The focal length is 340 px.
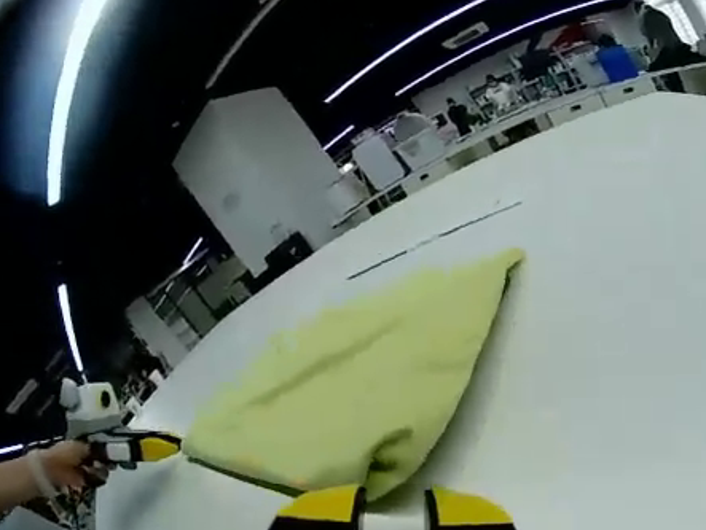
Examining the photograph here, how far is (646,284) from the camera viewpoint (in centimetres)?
11.9

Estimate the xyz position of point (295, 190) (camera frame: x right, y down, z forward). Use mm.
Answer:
(-526, -695, 3010)

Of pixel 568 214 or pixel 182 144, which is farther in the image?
pixel 182 144

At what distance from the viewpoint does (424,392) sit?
6.01 inches

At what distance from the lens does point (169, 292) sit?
5.70 meters

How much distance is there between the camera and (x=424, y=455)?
4.57 inches

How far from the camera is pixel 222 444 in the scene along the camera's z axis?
0.25 meters

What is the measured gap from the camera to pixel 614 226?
0.18m

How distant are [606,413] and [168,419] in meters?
0.72

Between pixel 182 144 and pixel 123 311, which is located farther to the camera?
pixel 123 311

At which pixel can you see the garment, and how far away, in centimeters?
(354, 378), 21.1 centimeters

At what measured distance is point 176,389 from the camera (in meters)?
0.82

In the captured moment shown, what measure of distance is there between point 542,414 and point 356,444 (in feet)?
0.29

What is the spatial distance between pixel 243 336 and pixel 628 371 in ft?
2.50

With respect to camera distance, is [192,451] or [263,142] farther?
[263,142]

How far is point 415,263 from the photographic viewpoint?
0.39m

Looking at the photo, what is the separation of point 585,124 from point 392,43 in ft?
15.04

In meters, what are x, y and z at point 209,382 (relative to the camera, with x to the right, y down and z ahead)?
(-0.271, 0.205, 0.555)
